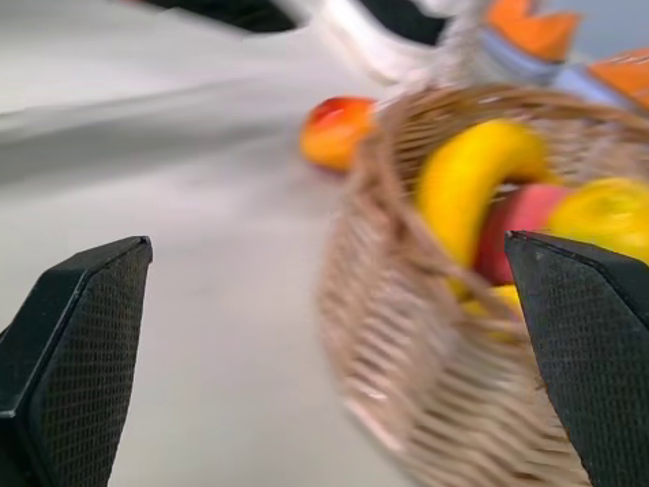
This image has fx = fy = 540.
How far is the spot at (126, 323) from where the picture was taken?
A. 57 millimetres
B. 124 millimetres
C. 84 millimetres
C
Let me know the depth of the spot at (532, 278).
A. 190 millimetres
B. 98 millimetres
B
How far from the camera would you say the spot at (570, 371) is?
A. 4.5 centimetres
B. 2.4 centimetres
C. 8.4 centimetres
C
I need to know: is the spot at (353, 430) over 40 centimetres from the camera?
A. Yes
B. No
B
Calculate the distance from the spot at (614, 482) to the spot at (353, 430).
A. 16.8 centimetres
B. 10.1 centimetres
A
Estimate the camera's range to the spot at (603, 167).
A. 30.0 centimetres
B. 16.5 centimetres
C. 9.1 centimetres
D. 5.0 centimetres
A
